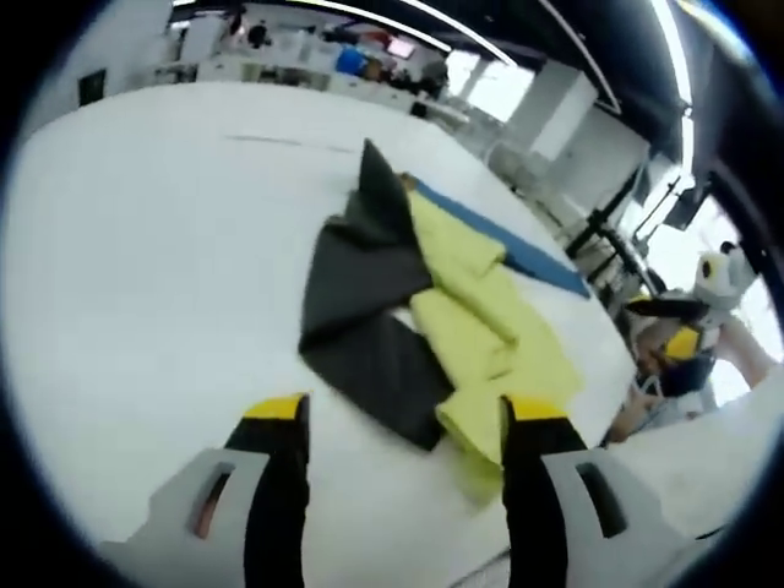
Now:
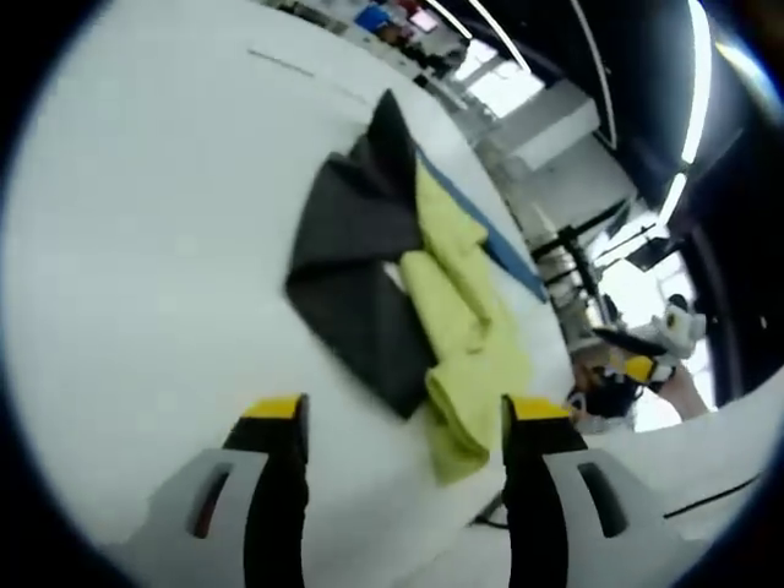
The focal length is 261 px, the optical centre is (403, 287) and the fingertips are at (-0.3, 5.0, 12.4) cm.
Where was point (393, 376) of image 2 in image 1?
[410, 416]
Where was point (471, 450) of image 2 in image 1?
[490, 472]
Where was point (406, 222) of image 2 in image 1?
[411, 263]
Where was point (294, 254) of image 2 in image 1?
[305, 320]
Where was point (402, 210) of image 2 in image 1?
[406, 252]
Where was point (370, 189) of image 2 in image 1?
[370, 241]
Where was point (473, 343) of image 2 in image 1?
[497, 367]
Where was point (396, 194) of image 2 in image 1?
[397, 238]
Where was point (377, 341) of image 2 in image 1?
[391, 385]
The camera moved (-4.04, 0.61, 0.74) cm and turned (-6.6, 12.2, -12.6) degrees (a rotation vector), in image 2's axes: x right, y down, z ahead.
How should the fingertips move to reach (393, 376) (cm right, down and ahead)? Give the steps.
Match in image 1: (410, 416)
Lens distortion: small
Corrected for the turn = (410, 416) rotated by (6.6, -12.2, 12.6) degrees = (330, 376)
Disparity in x = 330 - 393 = -63 px
Pixels from centre = 330 - 403 = -73 px
Depth = (focal length * move right - pixels from centre * move ahead) / disparity = (261 * (-4.04) - (-73) * 0.74) / (-63) = (-1054.44 - (-54.02)) / (-63) = -1000.42 / (-63) = 15.9 cm
Right of the camera ~ -0.6 cm
Down from the camera ~ 5.7 cm
From the fingertips = (right, down, depth) - fingertips = (-0.6, 5.7, 15.9) - (-0.3, 5.0, 12.4) = (-0.3, 0.7, 3.5) cm
Is that point where the fingertips would close? no
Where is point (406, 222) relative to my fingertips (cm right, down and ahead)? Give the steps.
Match in image 1: (411, 263)
Lens distortion: small
Corrected for the turn = (411, 263) rotated by (6.6, -12.2, 12.6) degrees = (364, 228)
Disparity in x = 364 - 406 = -42 px
Pixels from centre = 364 - 403 = -39 px
Depth = (focal length * move right - pixels from centre * move ahead) / disparity = (261 * (-4.04) - (-39) * 0.74) / (-42) = (-1054.44 - (-28.86)) / (-42) = -1025.58 / (-42) = 24.4 cm
Right of the camera ~ 0.3 cm
Down from the camera ~ -6.2 cm
From the fingertips = (right, down, depth) - fingertips = (0.3, -6.2, 24.4) - (-0.3, 5.0, 12.4) = (0.6, -11.2, 12.0) cm
Is that point where the fingertips would close? no
